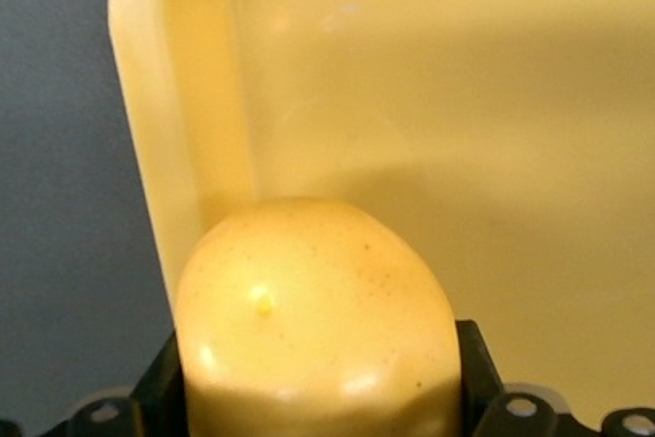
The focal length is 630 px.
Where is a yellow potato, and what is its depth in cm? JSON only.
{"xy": [317, 323], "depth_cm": 11.9}
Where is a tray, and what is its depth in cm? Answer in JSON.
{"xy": [578, 49], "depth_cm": 18.4}
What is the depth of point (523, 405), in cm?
11.3
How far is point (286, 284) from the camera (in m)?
0.123
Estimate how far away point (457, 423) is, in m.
0.128
